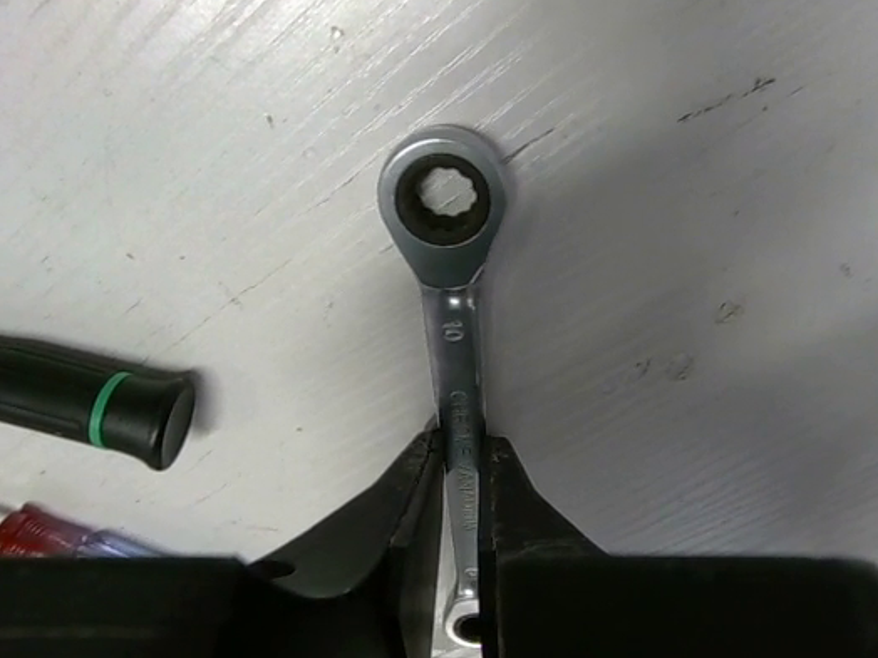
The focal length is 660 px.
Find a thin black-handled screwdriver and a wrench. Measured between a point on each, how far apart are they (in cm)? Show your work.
Thin black-handled screwdriver: at (47, 387), depth ≈ 13.0 cm
Wrench: at (441, 245), depth ≈ 11.6 cm
Offset across the image ≈ 8.4 cm
Depth offset = 13.0 - 11.6 = 1.4 cm
Total distance = sqrt(offset across the image^2 + depth offset^2) = sqrt(8.4^2 + 1.4^2) = 8.5 cm
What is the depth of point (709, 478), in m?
0.153
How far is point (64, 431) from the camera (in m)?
0.132
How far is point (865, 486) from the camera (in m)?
0.153
